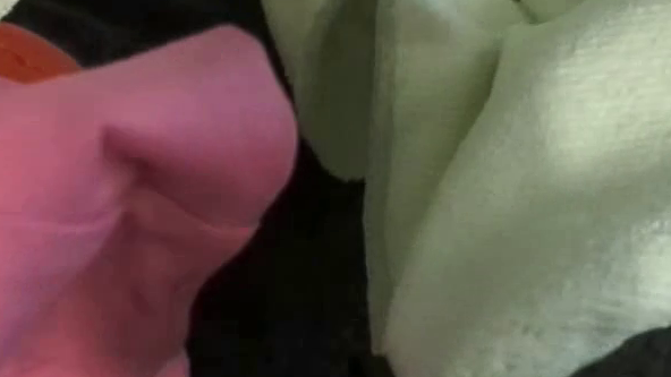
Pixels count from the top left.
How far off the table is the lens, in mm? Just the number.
268
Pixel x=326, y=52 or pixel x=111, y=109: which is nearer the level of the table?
pixel x=326, y=52
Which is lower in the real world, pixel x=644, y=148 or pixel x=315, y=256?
pixel x=315, y=256
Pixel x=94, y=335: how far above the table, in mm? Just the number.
65
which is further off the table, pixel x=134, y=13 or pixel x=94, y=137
pixel x=94, y=137
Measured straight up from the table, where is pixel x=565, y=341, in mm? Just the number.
145
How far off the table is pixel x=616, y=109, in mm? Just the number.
128
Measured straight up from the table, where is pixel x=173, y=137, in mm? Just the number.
116
